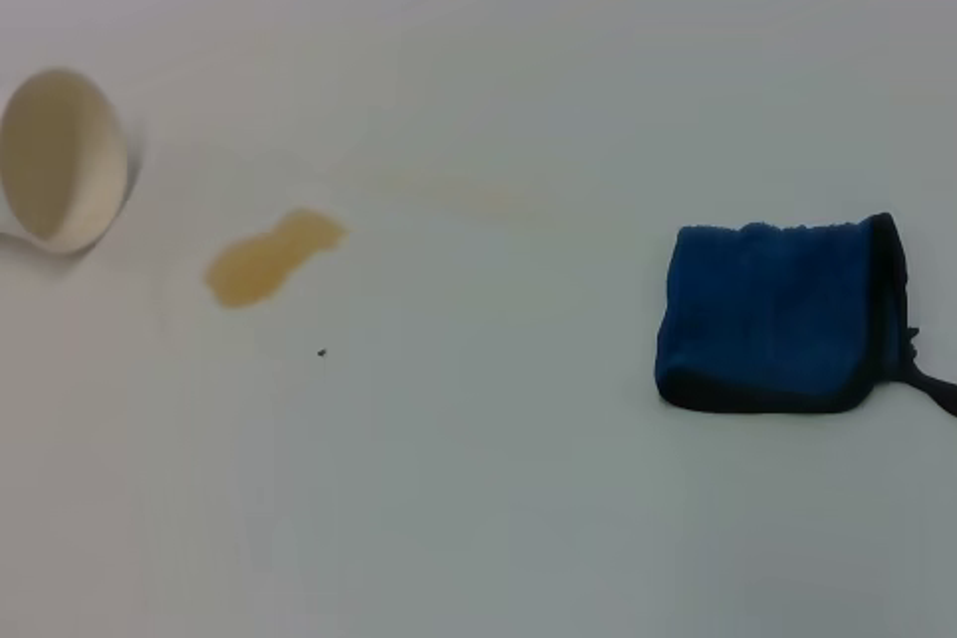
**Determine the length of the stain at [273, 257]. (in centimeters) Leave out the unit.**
7.4

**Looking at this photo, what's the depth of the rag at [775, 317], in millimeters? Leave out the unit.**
586

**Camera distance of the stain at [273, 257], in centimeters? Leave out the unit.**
63.1

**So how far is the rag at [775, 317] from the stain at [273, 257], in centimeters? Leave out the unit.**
26.2

